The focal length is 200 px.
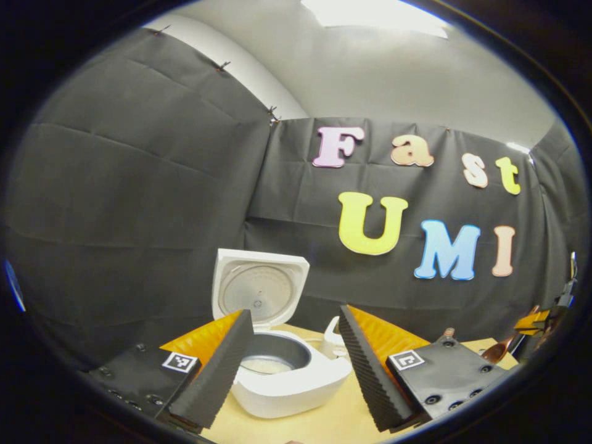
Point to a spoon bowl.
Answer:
(496,351)

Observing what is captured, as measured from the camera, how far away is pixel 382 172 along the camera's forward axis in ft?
3.199

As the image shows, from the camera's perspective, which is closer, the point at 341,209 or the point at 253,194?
the point at 341,209

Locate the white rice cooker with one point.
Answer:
(291, 385)

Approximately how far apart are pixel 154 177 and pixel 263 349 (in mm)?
824

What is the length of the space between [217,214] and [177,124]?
0.571 metres

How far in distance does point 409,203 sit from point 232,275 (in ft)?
2.947

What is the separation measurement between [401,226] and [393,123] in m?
0.779

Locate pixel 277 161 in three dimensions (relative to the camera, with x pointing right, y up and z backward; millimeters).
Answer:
(-121, 450, -1225)

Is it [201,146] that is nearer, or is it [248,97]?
[201,146]

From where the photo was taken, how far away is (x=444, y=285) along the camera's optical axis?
28.31 inches

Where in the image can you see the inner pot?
(274, 354)

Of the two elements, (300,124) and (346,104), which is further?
(346,104)

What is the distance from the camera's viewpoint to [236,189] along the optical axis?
1096mm

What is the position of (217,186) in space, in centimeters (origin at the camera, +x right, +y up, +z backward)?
(-41.3, 21.5, -97.2)

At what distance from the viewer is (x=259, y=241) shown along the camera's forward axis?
3.563 feet

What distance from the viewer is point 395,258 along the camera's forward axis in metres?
0.854

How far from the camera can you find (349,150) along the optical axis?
1.069 meters

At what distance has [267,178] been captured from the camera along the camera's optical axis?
1201 mm

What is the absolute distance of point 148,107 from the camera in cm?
51.1
